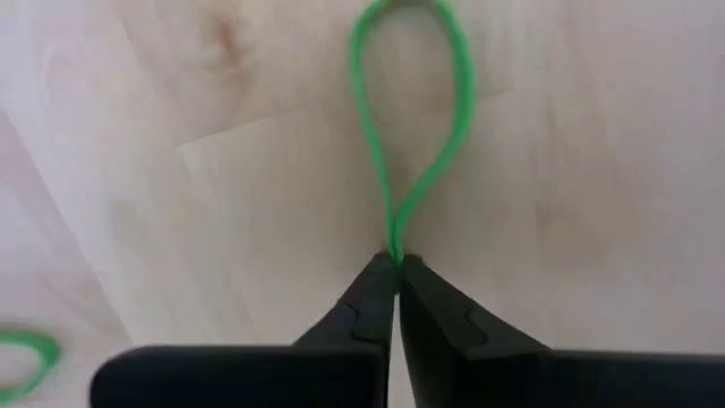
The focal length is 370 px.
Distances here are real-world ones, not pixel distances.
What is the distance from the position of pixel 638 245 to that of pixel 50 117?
164 mm

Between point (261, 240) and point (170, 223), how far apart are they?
2.8 cm

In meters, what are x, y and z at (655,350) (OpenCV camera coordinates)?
(0.083, 0.041, 0.103)

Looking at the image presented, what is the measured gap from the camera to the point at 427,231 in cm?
10.1

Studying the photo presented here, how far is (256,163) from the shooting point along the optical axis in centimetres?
10.0

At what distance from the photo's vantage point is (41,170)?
0.355ft

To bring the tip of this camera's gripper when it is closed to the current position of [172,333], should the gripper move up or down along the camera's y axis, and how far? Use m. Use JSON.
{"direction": "down", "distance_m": 0.024}

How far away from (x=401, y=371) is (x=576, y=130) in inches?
3.33

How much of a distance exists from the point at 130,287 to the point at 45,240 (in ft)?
0.099

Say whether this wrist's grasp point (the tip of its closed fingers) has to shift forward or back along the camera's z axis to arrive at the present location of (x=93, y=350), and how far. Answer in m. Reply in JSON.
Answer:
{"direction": "forward", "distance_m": 0.018}

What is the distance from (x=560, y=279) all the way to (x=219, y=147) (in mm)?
100

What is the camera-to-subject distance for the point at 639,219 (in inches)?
3.68

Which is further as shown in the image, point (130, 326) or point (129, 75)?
point (130, 326)

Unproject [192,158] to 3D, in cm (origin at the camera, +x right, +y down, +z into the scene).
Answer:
(-4.8, -1.3, 10.2)

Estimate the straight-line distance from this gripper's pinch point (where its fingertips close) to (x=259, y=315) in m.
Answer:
0.046

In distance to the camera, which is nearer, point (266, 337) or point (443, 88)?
point (443, 88)

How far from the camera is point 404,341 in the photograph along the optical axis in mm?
99

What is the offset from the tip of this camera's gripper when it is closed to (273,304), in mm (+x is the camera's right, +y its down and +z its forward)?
(-38, 12, 4)

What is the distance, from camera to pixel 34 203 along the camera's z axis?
0.367ft

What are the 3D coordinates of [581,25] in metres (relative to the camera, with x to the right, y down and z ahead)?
(0.049, -0.041, 0.082)

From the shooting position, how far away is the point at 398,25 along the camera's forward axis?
86mm

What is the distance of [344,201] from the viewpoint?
101 millimetres

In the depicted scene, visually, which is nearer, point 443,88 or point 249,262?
point 443,88

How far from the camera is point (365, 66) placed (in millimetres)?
90

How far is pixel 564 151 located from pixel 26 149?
14.9cm
